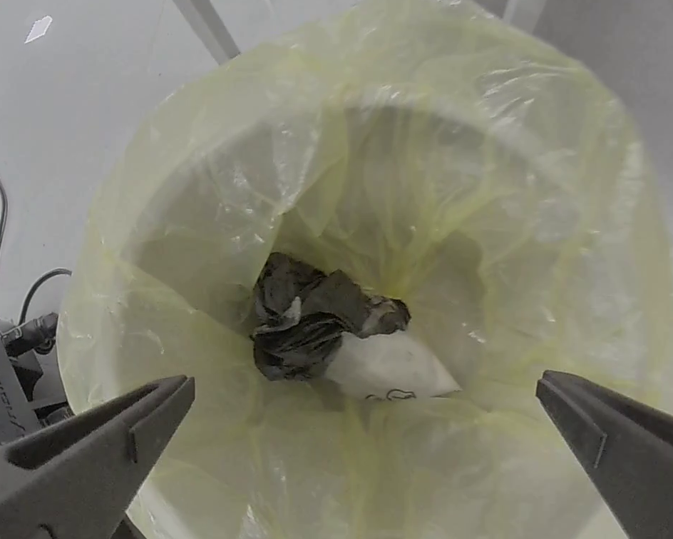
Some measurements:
further back: the spot at pixel x=418, y=163 or the spot at pixel x=495, y=93 = The spot at pixel x=418, y=163
further back: the spot at pixel x=152, y=344 or the spot at pixel x=320, y=135 = The spot at pixel x=152, y=344
further back: the spot at pixel x=195, y=472 or the spot at pixel x=586, y=343 = The spot at pixel x=195, y=472
spatial distance the spot at pixel x=152, y=344 to the spot at pixel x=495, y=93 = 182 mm
the spot at pixel x=301, y=152 range from camera = 146 mm
the spot at pixel x=586, y=343 → the spot at pixel x=320, y=135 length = 140 mm
